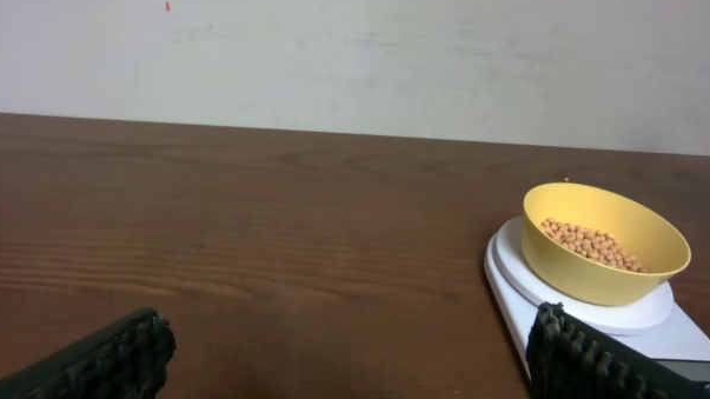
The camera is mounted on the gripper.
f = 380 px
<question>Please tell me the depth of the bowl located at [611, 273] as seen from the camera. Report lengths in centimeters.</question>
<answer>25.5 centimeters.</answer>
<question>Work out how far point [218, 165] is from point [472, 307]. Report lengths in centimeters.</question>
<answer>34.3 centimeters.</answer>
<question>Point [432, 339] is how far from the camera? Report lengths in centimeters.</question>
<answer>29.1 centimeters.</answer>
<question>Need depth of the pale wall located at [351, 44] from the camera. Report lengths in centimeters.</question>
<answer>54.2 centimeters.</answer>
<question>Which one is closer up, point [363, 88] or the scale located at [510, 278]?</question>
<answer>The scale located at [510, 278].</answer>
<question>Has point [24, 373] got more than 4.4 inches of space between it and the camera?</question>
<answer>No.</answer>
